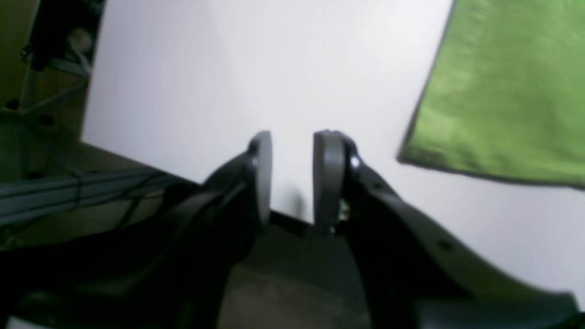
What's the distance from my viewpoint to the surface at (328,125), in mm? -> 158mm
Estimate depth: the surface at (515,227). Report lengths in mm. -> 136mm
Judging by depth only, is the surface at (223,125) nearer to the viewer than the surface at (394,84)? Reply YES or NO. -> NO
